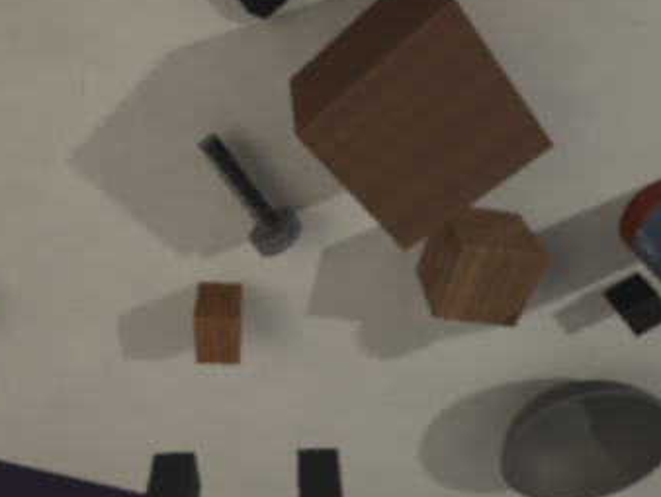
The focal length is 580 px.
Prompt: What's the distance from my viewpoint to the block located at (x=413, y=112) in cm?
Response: 19.0 centimetres

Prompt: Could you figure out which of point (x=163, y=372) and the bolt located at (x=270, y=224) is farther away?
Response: point (x=163, y=372)

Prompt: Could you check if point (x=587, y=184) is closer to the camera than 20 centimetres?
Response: nope

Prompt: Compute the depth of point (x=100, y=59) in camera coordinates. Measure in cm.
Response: 22.9 centimetres

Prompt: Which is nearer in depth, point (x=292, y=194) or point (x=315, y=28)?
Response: point (x=315, y=28)

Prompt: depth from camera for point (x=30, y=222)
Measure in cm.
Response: 26.3 centimetres

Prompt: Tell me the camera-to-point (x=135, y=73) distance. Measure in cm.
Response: 23.3 centimetres

